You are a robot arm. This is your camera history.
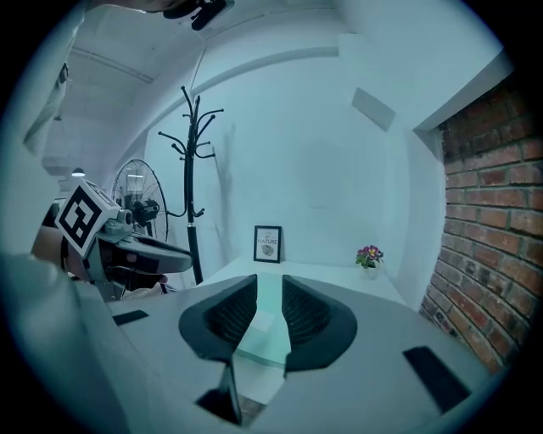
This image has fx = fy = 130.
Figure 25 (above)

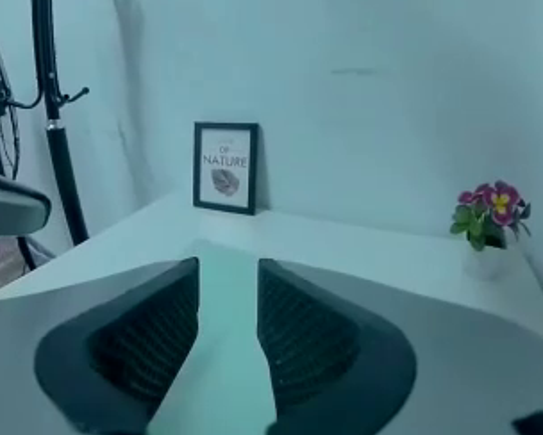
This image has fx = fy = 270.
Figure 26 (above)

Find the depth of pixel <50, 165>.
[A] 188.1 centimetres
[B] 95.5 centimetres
B
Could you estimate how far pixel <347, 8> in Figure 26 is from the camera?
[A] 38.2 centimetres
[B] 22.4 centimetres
A
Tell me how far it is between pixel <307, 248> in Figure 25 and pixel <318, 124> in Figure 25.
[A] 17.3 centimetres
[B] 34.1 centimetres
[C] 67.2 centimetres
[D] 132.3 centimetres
C
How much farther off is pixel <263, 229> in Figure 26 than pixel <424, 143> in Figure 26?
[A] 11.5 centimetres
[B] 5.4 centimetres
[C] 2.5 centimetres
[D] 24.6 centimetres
A
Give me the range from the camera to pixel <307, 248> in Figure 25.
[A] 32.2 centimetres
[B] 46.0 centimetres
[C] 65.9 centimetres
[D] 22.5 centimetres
C
